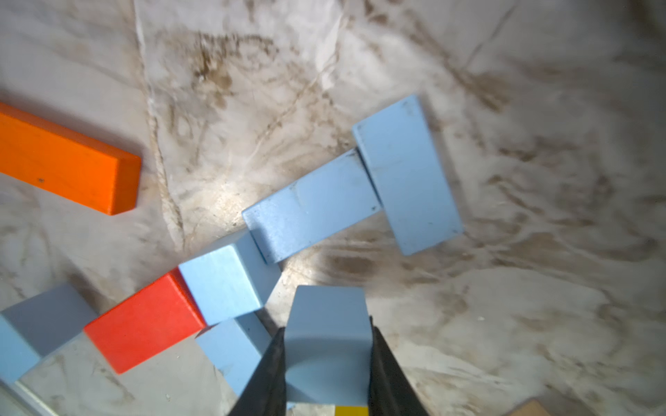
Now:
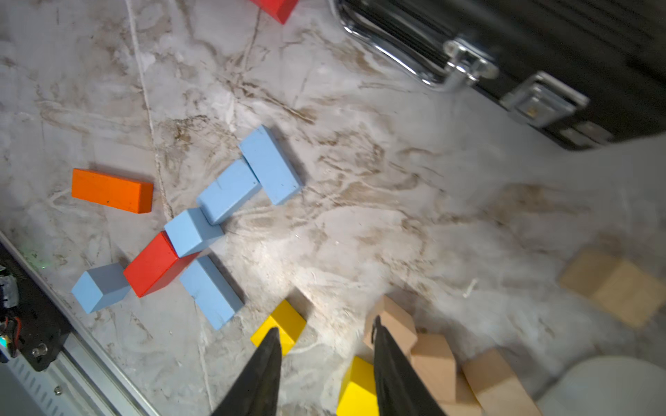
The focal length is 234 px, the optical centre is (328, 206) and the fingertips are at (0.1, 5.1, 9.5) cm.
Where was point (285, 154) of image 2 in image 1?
[442, 164]
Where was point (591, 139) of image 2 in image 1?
out of view
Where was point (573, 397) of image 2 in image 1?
out of view
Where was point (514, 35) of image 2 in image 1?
out of view
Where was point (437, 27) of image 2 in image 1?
out of view
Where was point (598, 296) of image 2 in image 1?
out of view
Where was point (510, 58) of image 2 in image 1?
out of view
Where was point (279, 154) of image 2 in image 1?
[439, 164]
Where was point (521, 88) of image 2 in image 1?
out of view
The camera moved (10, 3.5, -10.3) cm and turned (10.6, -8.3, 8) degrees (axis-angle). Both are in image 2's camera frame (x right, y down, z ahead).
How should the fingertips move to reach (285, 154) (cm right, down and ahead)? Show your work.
Same point in image 1: (442, 164)
Lens distortion: small
Without the rotation = (442, 164) rotated by (-10.6, 8.3, -8) degrees = (479, 187)
Parallax in x = 479 - 285 = 194 px
Pixels from centre = 479 - 328 = 151 px
Depth = (focal length * move right - pixels from centre * move ahead) / parallax = (234 * 10 - 151 * (-10.3)) / 194 = (2340 - (-1555.3)) / 194 = 3895.3 / 194 = 20.1 cm
Right of the camera: about -3.7 cm
Down from the camera: about -4.2 cm
Offset = (right, down, depth) - fingertips = (-3.7, -4.2, 20.1) - (0.1, 5.1, 9.5) = (-3.8, -9.3, 10.6) cm
Between the fingers? no
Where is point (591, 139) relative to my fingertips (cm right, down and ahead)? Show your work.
Same point in image 1: out of view, so can't triangulate
Depth by eye: about 13.7 cm
Right of the camera: about 15.5 cm
Down from the camera: about -3.7 cm
Offset = (right, down, depth) - fingertips = (15.5, -3.7, 13.7) - (0.1, 5.1, 9.5) = (15.4, -8.8, 4.2) cm
Between the fingers? no
